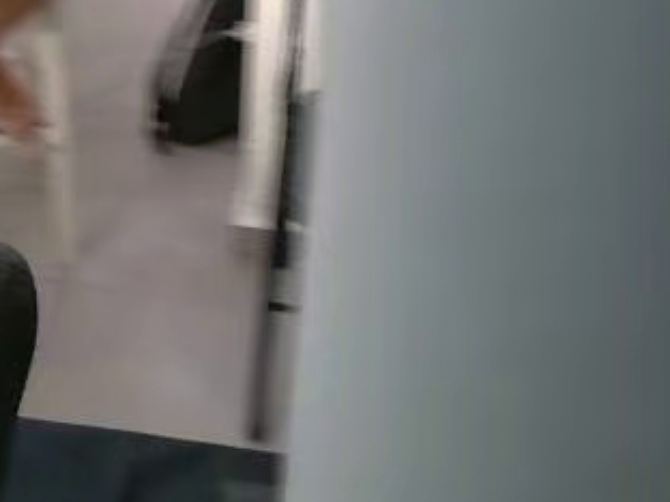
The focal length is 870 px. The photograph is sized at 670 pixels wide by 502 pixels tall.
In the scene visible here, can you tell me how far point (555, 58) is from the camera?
0.04m

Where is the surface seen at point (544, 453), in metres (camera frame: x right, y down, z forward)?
(0.011, 0.011, 0.050)

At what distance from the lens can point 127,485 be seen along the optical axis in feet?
1.04

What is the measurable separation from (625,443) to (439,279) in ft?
0.04

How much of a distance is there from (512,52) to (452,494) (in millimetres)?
25

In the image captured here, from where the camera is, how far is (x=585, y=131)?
0.04 meters

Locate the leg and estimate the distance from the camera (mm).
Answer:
(608, 159), 44 mm

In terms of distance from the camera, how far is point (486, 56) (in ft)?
0.15

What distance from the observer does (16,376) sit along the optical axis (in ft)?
0.28

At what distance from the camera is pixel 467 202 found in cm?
4.7

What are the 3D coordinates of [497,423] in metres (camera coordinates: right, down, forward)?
(0.008, 0.009, 0.050)

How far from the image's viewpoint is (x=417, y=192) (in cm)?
4.9

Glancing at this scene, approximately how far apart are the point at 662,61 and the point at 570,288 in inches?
0.48

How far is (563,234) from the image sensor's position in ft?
0.15
